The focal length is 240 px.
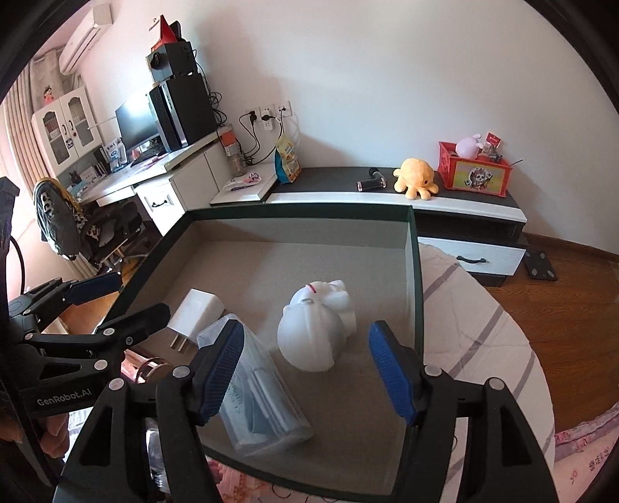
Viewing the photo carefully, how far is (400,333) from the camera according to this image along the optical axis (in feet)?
0.59

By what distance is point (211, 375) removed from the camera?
73 millimetres

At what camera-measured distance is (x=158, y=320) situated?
0.417 ft

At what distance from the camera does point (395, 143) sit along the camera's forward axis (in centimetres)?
99.6

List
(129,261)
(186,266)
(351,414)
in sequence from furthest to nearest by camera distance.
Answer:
(129,261)
(186,266)
(351,414)

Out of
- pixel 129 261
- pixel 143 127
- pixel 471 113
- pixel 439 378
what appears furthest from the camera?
pixel 129 261

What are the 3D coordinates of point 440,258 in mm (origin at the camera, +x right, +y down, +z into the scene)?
(147, -7, 228)

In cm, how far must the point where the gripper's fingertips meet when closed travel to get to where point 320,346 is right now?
1.8

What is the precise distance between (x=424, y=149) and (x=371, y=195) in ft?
1.42

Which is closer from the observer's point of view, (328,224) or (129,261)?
(328,224)

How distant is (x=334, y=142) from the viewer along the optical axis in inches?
42.95

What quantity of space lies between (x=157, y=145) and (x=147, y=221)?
100.8 centimetres

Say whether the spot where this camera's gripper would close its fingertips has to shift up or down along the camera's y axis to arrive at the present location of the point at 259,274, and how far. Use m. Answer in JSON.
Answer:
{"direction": "up", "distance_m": 0.026}

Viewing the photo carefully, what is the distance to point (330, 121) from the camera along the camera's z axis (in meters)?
1.01

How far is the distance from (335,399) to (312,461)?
0.05 metres

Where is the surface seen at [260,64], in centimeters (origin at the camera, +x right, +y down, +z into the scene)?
(-21.8, -98.9, 85.0)

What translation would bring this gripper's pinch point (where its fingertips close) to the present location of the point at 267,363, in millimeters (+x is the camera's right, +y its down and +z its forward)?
(-23, 22, 3)

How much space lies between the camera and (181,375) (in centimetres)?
6.9

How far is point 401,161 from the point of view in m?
1.06

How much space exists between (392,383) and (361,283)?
0.15 metres

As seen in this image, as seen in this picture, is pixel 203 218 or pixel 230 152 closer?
pixel 203 218

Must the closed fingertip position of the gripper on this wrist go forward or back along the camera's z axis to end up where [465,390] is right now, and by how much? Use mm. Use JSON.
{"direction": "back", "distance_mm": 66}

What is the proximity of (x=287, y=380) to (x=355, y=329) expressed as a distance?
65 mm

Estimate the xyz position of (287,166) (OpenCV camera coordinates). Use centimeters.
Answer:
(-8.3, -47.9, 109.0)

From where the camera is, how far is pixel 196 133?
0.95 m

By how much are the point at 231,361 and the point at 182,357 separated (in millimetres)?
139

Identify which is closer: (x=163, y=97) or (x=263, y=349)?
(x=263, y=349)
